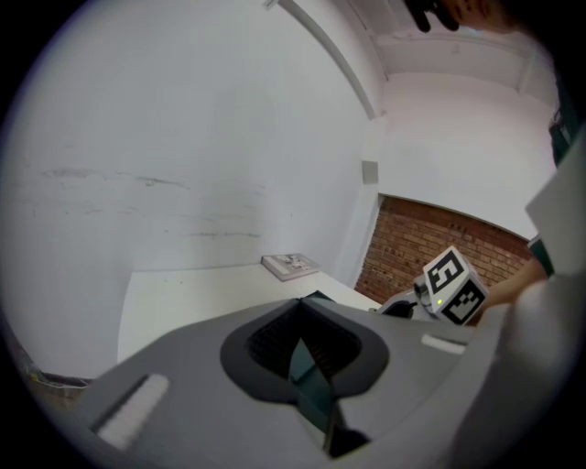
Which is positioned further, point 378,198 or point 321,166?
point 378,198

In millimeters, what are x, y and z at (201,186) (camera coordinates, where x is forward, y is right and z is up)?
(372, -288, 149)

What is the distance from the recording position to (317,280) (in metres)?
0.62

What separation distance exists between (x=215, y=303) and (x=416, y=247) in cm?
149.1

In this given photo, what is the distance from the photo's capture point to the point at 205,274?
42.4cm

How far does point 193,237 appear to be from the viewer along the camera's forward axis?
399 mm

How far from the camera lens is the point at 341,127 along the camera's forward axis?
74.5 cm

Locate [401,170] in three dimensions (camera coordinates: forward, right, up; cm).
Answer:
(98.7, 95.5, 56.5)

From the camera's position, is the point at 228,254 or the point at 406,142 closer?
the point at 228,254

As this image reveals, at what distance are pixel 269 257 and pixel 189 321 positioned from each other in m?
0.43

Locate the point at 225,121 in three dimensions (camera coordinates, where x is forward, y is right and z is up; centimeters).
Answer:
(34.4, -22.0, 36.3)

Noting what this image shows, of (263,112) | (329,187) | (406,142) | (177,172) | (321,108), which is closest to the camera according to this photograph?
(177,172)

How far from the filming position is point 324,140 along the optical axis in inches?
26.58

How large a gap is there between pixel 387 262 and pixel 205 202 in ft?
4.87

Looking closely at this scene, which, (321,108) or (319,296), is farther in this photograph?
(321,108)

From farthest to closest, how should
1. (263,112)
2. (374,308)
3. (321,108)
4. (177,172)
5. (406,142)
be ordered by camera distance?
1. (406,142)
2. (321,108)
3. (374,308)
4. (263,112)
5. (177,172)

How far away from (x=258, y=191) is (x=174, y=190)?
29.4cm

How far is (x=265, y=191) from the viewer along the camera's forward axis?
53.9cm

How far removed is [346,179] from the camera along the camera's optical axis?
0.95 meters

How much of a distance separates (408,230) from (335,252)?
732mm

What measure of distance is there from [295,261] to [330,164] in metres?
0.61

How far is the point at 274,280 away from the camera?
52.7cm

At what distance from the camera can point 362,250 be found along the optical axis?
1.25 m
